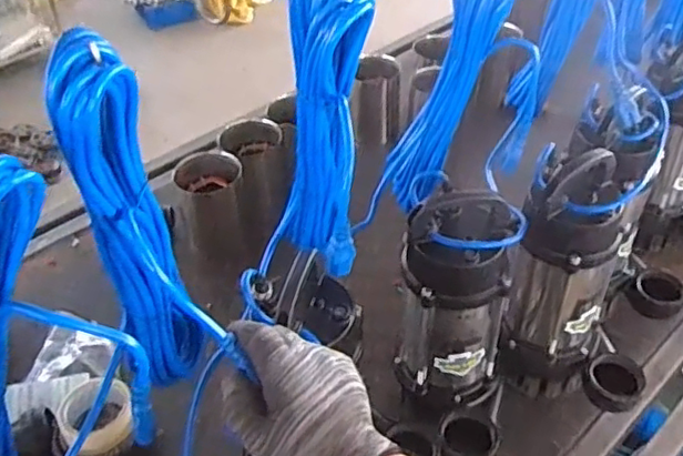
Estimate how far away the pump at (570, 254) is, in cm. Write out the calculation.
Edge pixels: (580, 153), (556, 397)
Physical span ≈ 32.3 cm
Apparent span = √((580 − 556)² + (397 − 153)²) = 245 px
Focal length ≈ 660 px
Distance from the camera = focal length × physical span ÷ apparent span = 660 × 32.3 ÷ 245 = 87.0 cm
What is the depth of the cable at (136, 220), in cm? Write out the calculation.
Edge pixels: (64, 31), (194, 364)
Physical span ≈ 30.1 cm
Apparent span = √((194 − 64)² + (364 − 31)²) = 357 px
Distance from the camera = focal length × physical span ÷ apparent span = 660 × 30.1 ÷ 357 = 55.6 cm
